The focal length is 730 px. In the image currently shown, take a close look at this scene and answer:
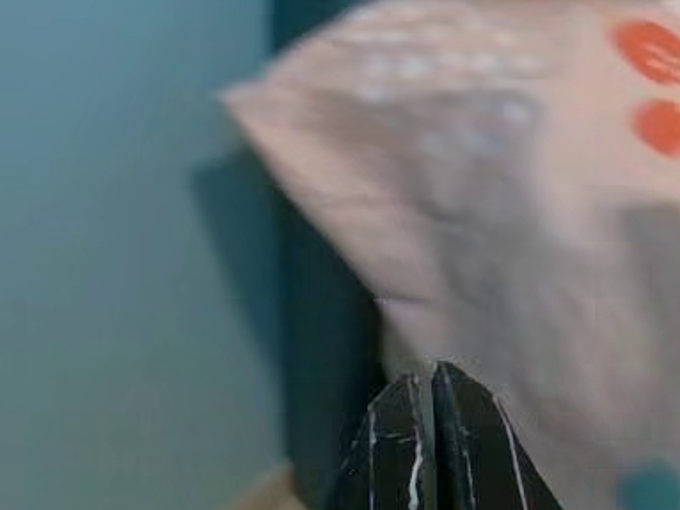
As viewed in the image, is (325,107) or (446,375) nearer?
(446,375)

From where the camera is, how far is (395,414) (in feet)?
0.30

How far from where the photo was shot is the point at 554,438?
41.8cm

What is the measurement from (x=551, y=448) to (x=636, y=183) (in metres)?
0.16

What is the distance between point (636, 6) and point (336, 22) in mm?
230

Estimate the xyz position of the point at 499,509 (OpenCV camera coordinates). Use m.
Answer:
(0.017, 0.027, 0.076)

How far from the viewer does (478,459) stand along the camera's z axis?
0.269ft

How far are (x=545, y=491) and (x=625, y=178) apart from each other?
14.56 inches

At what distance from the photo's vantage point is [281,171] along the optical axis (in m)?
0.46

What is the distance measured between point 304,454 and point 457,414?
78.3 cm

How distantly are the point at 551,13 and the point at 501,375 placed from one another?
0.789 feet

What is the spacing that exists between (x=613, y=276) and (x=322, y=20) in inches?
9.93

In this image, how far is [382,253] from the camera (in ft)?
1.58

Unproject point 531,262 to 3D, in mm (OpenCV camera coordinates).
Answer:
(113, 4, 420)

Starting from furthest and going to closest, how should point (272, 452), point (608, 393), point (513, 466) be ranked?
point (272, 452) > point (608, 393) > point (513, 466)

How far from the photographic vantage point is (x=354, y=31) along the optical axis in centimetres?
45.7

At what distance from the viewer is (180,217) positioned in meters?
0.57

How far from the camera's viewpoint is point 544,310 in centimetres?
41.6

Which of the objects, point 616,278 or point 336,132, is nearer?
point 616,278

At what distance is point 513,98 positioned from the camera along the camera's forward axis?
0.43 metres

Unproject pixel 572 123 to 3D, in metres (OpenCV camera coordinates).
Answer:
(0.138, -0.078, 0.422)

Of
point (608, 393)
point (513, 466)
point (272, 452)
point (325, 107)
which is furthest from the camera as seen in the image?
point (272, 452)

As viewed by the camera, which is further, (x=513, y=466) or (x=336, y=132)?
(x=336, y=132)
